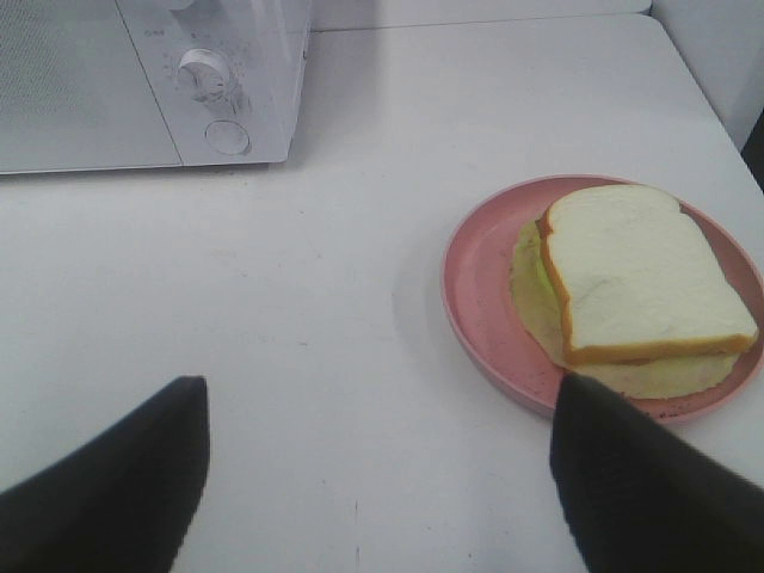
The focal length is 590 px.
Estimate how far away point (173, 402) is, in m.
0.10
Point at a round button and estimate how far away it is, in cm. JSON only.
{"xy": [227, 137], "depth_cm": 49.9}
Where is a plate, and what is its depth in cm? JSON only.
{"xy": [492, 334], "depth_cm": 40.8}
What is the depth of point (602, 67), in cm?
61.9
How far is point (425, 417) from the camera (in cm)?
38.0
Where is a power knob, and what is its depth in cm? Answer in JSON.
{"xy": [205, 74], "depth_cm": 43.4}
